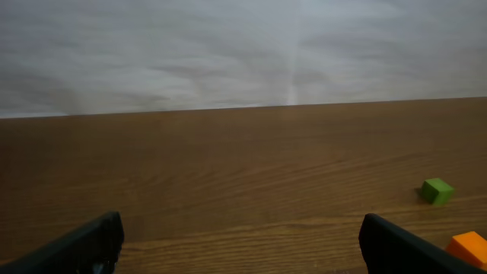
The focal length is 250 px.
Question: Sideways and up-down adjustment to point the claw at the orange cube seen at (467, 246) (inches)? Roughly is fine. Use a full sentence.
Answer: Before approaching the orange cube seen at (467, 246), the arm must first move 7 inches to the right and 4 inches down.

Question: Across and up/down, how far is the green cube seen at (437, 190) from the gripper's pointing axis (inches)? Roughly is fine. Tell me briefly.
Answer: Move 11 inches to the right and 6 inches down.

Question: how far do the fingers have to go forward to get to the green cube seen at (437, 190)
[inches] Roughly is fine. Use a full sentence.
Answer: The fingertips would draw level with the green cube seen at (437, 190) after a forward move of 9 inches.

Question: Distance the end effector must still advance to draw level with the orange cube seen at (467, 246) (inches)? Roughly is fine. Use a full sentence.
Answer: Along where the gripper points, the separation between its tips and the orange cube seen at (467, 246) is 3 inches.

